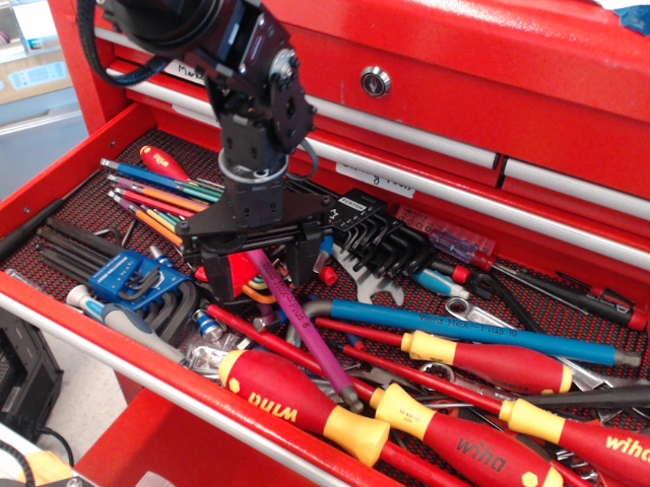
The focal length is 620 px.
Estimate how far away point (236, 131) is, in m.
0.334
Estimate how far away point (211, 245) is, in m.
0.390
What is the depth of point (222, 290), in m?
0.415
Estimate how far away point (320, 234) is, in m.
0.404
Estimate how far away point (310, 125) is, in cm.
35.7
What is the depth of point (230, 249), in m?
0.400
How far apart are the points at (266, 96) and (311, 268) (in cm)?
15.2
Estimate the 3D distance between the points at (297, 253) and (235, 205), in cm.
6.4
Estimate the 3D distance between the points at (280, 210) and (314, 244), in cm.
3.9
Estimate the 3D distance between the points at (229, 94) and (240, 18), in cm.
8.2
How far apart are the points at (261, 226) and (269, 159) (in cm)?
5.5
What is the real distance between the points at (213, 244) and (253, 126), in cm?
9.5
